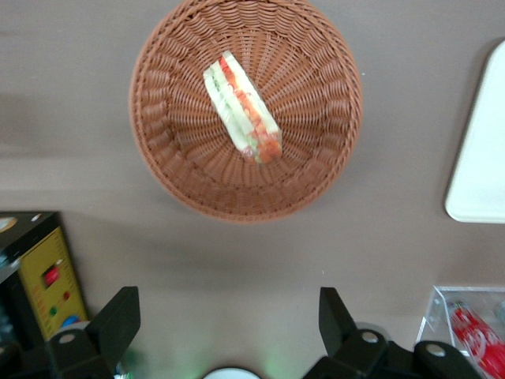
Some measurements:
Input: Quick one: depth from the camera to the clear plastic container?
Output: About 21.7 inches.
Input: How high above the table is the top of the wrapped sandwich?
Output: It reaches 4.9 inches.
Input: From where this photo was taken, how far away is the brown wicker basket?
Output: The camera is 15.9 inches from the brown wicker basket.
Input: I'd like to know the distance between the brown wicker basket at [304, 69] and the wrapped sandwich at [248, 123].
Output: Looks like 5.4 inches.
